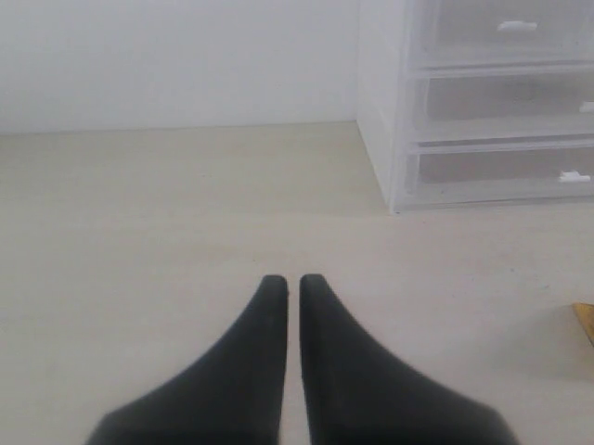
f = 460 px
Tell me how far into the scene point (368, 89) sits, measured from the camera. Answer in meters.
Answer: around 0.554 meters
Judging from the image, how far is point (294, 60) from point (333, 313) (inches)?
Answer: around 22.3 inches
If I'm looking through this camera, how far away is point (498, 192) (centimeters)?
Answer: around 47.1 centimeters
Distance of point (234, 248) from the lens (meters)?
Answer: around 0.432 meters
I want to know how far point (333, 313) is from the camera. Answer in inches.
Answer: around 3.7 inches
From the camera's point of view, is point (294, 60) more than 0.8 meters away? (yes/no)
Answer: no
